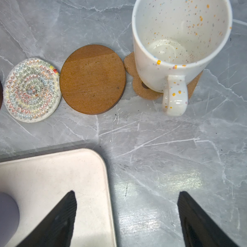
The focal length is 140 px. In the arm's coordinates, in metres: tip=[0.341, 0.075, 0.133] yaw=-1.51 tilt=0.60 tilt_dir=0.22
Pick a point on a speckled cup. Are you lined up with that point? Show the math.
Speckled cup: pixel (180, 42)
Going straight down, the gripper lands at: (136, 164)
Error right in the image ≈ 0.069 m
Error up in the image ≈ 0.170 m
Image right, in the arm's axes = (cos(yaw), sin(yaw)) = (cos(-1.51), sin(-1.51)) = (0.061, -0.998)
Image up, in the arm's axes = (-sin(yaw), cos(yaw)) = (0.998, 0.061)
Move = error right × image right + error up × image up = 0.069 × (0.061, -0.998) + 0.170 × (0.998, 0.061) = (0.174, -0.058) m
Goal = tip + move = (0.341, 0.075) + (0.174, -0.058) = (0.515, 0.017) m
Distance to move = √(0.174² + (-0.058)²) = 0.183 m
Lined up (within 0.02 m)? 0.183 ≥ 0.02, so no
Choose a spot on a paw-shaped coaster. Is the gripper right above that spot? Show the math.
Paw-shaped coaster: pixel (143, 89)
Going straight down, the gripper lands at: (136, 164)
Error right in the image ≈ 0.014 m
Error up in the image ≈ 0.108 m
Image right, in the arm's axes = (cos(yaw), sin(yaw)) = (cos(-1.51), sin(-1.51)) = (0.061, -0.998)
Image up, in the arm's axes = (-sin(yaw), cos(yaw)) = (0.998, 0.061)
Move = error right × image right + error up × image up = 0.014 × (0.061, -0.998) + 0.108 × (0.998, 0.061) = (0.109, -0.007) m
Goal = tip + move = (0.341, 0.075) + (0.109, -0.007) = (0.450, 0.068) m
Distance to move = √(0.109² + (-0.007)²) = 0.109 m
Lined up (within 0.02 m)? 0.109 ≥ 0.02, so no
